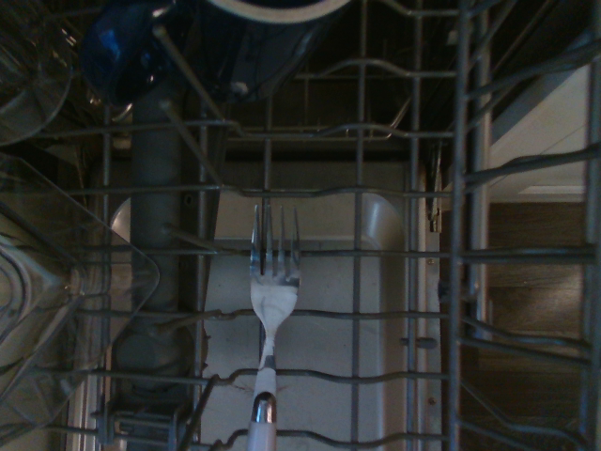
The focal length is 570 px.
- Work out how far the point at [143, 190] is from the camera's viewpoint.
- Close to 29.8 centimeters.
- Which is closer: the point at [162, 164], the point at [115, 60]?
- The point at [115, 60] is nearer.
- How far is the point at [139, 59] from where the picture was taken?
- It's roughly 20.8 centimeters from the lens.
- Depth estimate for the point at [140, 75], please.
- It's about 22.3 centimeters away.
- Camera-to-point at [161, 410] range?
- Close to 29.7 centimeters.
